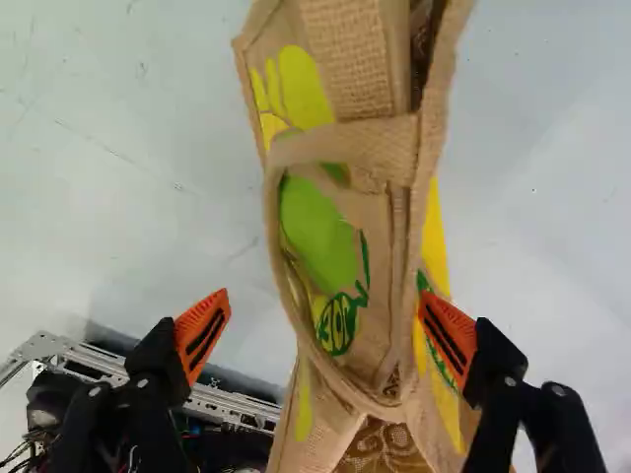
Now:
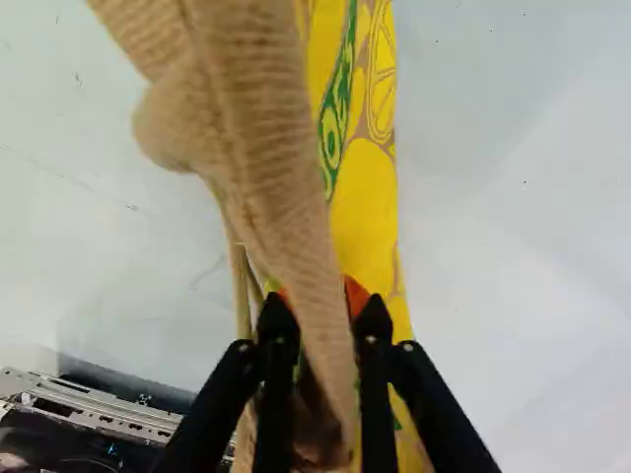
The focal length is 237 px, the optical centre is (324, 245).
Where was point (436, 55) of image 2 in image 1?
[464, 73]
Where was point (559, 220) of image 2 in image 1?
[557, 226]
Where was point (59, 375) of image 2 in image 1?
[87, 342]
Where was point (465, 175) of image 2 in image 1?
[479, 180]
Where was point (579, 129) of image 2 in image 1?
[582, 146]
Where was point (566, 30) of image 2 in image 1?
[578, 58]
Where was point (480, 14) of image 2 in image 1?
[506, 39]
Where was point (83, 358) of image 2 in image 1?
[111, 326]
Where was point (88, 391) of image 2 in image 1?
[116, 357]
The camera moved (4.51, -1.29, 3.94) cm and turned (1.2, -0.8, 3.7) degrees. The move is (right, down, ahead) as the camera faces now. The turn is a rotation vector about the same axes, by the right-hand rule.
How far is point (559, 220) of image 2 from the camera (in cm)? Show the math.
Same point in image 1: (557, 226)
Lens distortion: small
Without the rotation = (557, 226) rotated by (-1.2, 0.8, -3.7) degrees = (562, 215)
Disparity in y = 215 − 220 = -5 px, too small to triangulate
Depth ≈ 36.8 cm
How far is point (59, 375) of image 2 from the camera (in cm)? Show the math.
Same point in image 1: (87, 342)
Lens distortion: too large to triangulate
Depth ≈ 46.0 cm
